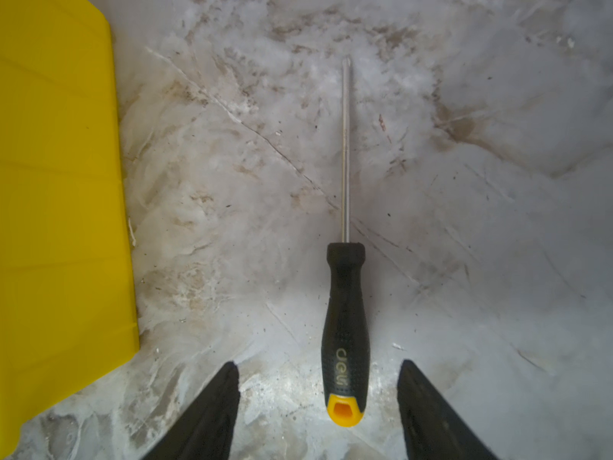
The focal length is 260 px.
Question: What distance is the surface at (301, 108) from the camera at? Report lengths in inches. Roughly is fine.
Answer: Around 6 in.

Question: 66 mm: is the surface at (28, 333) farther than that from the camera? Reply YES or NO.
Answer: YES.

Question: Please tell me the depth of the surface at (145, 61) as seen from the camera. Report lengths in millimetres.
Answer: Around 180 mm.

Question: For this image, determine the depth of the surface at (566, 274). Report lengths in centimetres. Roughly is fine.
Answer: Around 12 cm.

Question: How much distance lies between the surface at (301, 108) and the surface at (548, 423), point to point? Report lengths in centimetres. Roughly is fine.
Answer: Around 21 cm.

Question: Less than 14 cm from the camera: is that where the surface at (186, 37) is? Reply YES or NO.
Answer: NO.

